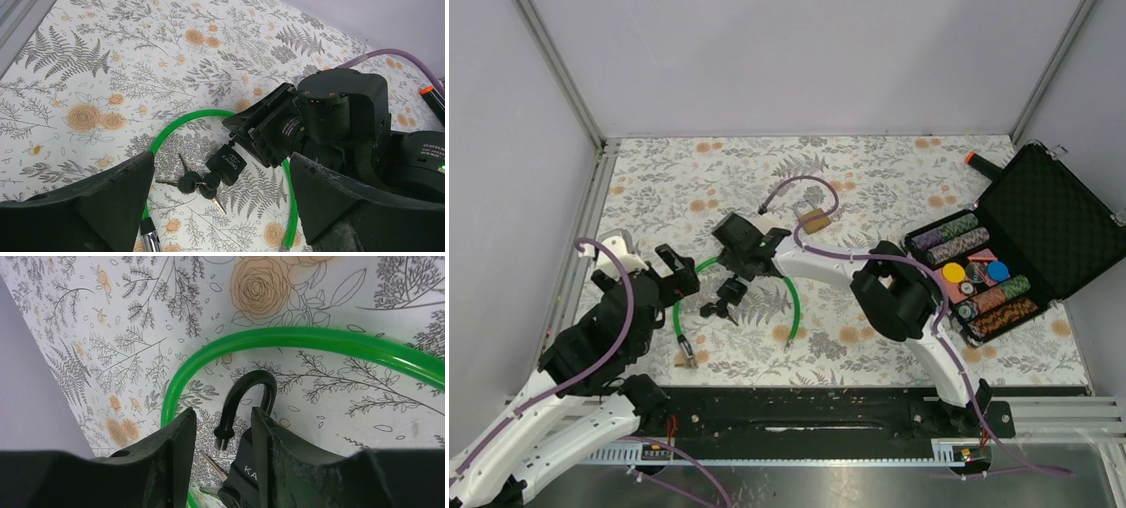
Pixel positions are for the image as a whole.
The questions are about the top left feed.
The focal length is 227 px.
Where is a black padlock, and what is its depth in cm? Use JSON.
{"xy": [229, 162], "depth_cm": 37.4}
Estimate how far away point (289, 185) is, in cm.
43.0
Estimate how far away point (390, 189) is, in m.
0.186
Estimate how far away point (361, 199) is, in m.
0.072
